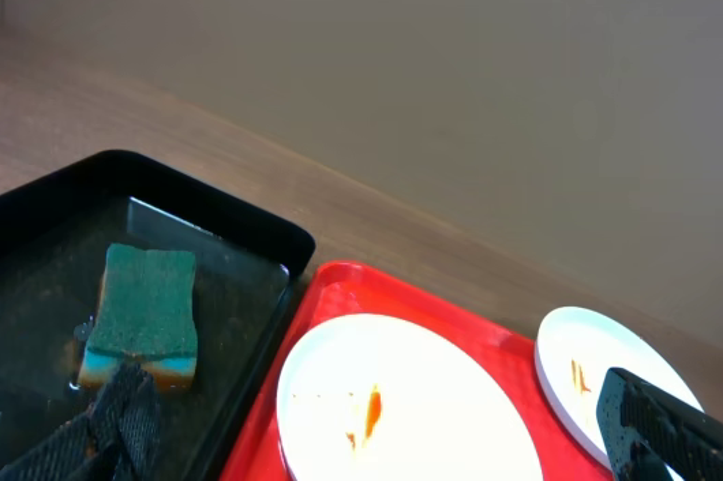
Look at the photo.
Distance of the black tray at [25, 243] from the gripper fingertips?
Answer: 31cm
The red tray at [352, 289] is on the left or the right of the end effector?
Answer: Left
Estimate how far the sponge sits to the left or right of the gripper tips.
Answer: Left by 13cm
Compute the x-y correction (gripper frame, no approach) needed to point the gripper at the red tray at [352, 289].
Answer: Left by 2cm / down by 15cm
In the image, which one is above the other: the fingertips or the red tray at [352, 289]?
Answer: The red tray at [352, 289]
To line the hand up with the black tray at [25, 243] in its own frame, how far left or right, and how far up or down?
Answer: Left by 24cm / down by 6cm
